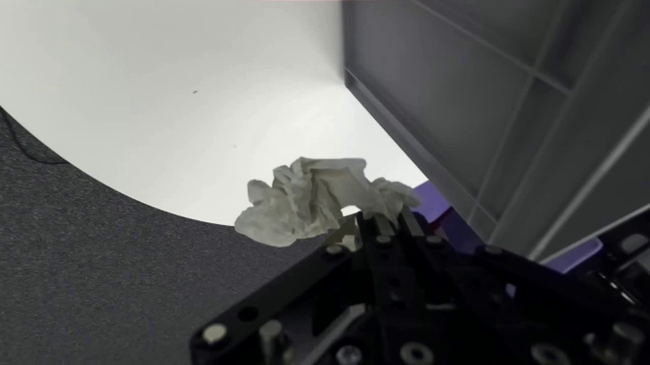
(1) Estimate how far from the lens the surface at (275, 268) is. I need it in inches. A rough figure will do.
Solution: About 97 inches.
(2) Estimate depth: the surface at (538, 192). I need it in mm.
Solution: The camera is 306 millimetres from the surface at (538, 192).
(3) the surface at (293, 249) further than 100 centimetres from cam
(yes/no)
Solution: Yes.
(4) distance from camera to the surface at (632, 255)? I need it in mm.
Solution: It's 1435 millimetres away.
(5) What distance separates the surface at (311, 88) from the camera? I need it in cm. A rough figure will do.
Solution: I'd estimate 62 centimetres.
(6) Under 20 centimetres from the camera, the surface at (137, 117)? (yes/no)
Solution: No.
